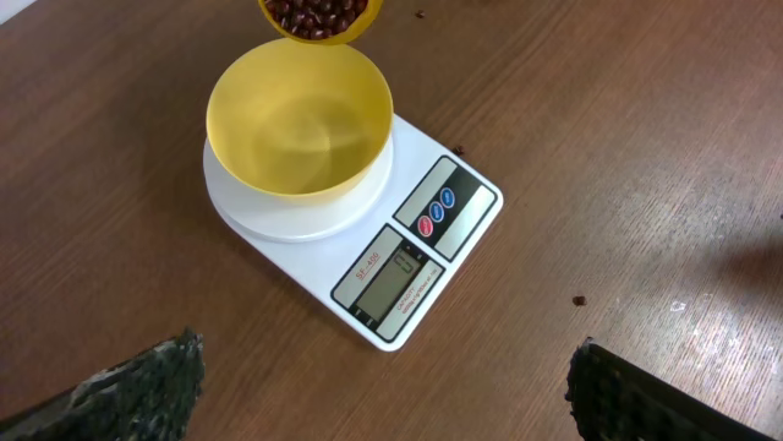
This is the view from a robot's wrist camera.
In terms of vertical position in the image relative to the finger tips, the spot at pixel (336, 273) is further up.
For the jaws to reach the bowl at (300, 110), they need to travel 70 millimetres to the left, 14 millimetres up and 239 millimetres forward.
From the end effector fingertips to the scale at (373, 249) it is 196 millimetres.
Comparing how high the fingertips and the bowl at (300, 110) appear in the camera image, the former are lower.
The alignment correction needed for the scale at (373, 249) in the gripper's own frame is 13 millimetres to the left and 74 millimetres down.
